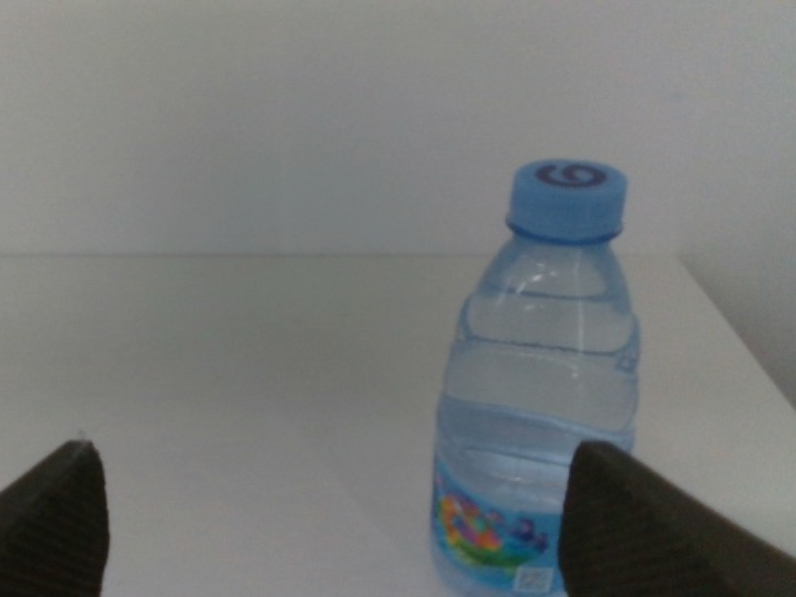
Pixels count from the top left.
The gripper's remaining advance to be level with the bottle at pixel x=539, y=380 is 11 cm.
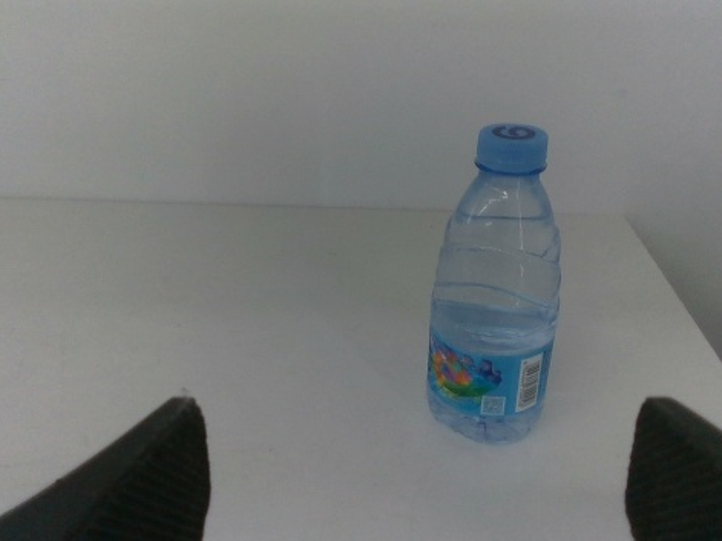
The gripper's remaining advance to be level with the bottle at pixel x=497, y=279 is 21 cm.
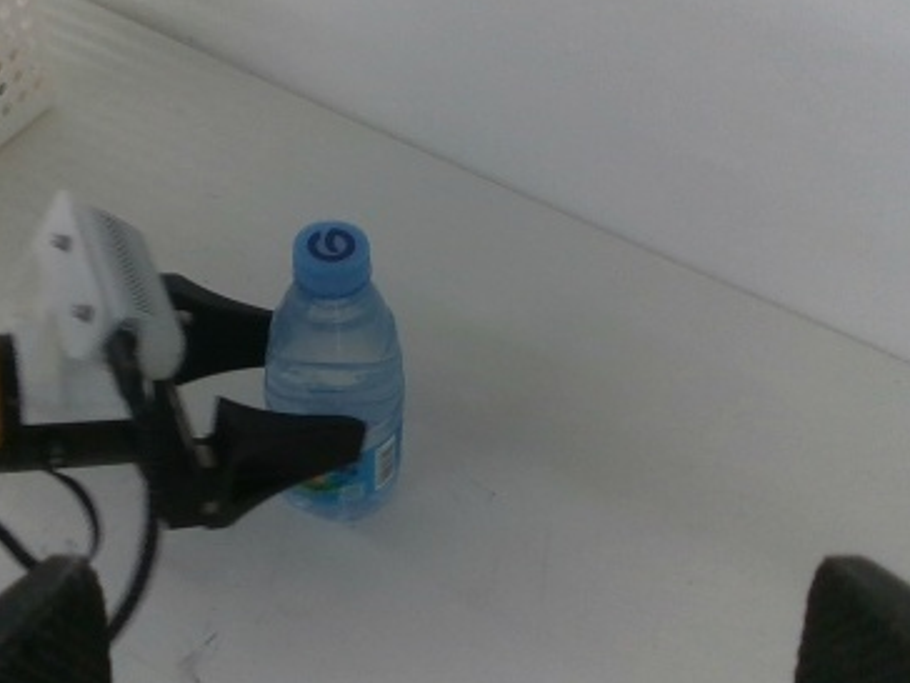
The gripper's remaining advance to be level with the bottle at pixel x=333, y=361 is 34 cm.
